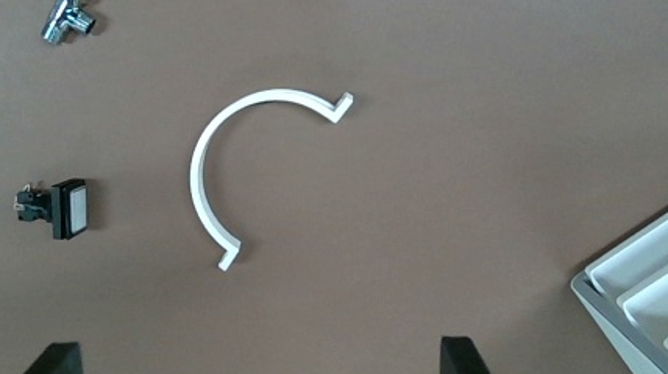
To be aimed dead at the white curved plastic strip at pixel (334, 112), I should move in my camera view up.
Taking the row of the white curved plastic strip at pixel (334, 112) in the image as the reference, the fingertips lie below it.
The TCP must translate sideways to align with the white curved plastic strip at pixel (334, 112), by 0.038 meters to the right.
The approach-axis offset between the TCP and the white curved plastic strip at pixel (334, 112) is 0.379 meters.
